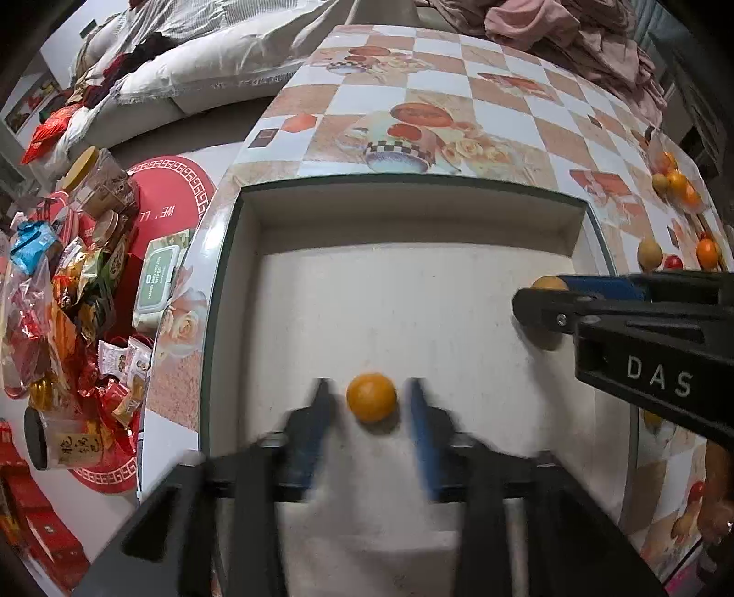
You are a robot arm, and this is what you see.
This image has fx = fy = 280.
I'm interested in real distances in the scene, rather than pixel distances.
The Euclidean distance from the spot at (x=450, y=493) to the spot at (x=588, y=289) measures 4.8 inches.
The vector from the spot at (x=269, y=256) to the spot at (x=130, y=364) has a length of 12.3 inches.
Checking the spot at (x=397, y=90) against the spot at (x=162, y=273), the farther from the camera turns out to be the spot at (x=162, y=273).
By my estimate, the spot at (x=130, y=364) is 11.0 inches from the camera.
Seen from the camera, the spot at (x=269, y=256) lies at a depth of 6.1 inches.
